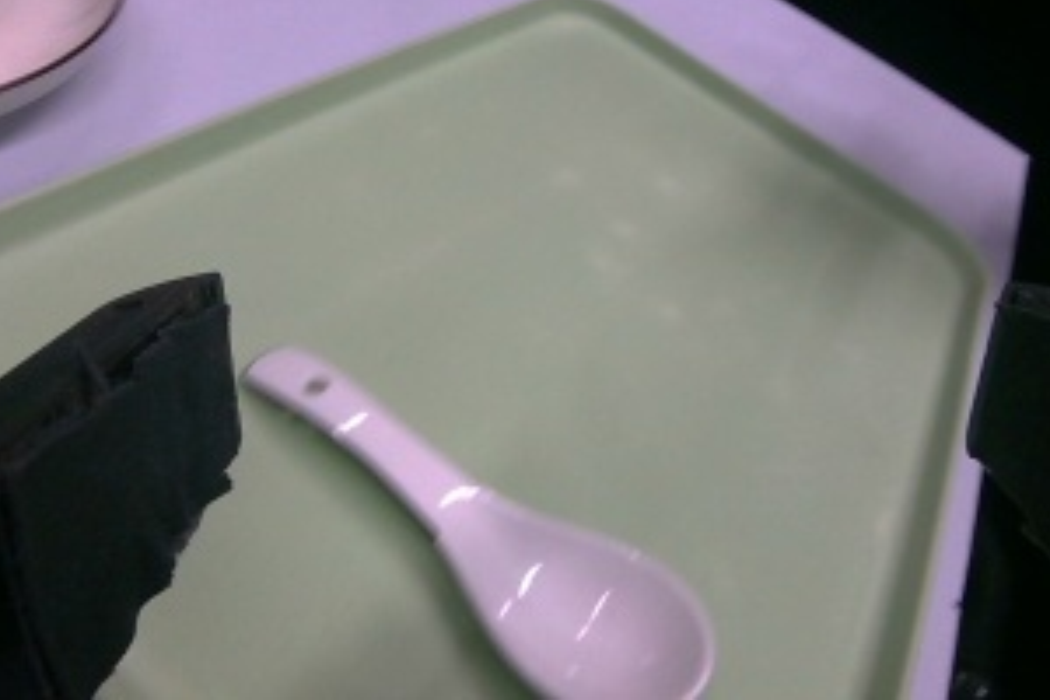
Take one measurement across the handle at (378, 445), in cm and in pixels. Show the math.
True size ≈ 6.6 cm
Edges: (266, 353), (453, 507)
Size in pixels = √((453 - 266)² + (507 - 353)²) = 242 px
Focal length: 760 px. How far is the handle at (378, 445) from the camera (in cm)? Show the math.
Depth = focal length · true size / size in pixels = 760 · 6.6 / 242 = 20.7 cm
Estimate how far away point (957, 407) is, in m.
0.295
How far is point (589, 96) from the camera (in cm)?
37.0
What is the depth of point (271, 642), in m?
0.164
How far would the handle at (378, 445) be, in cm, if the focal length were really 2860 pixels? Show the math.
Depth = focal length · true size / size in pixels = 2860 · 6.6 / 242 = 78.0 cm
